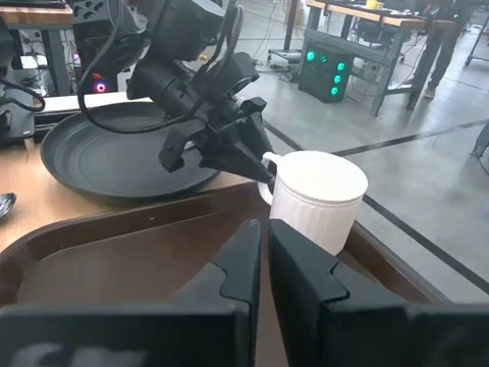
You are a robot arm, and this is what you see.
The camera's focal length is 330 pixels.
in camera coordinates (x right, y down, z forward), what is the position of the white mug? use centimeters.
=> [8.0, 0.1, 30.9]
